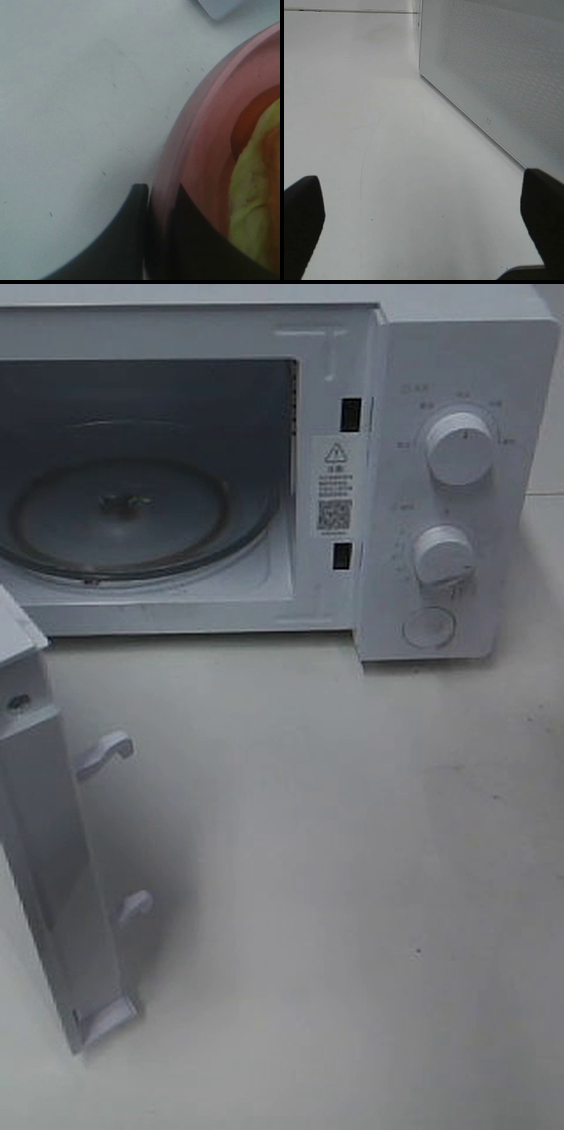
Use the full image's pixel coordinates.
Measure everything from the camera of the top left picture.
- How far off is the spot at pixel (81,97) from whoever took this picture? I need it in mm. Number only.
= 263
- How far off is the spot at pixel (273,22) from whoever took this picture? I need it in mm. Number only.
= 331
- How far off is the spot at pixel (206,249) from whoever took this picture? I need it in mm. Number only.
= 72
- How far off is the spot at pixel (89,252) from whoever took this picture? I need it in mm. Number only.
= 72
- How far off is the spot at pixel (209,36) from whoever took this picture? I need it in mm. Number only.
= 304
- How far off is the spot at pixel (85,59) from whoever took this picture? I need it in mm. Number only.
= 265
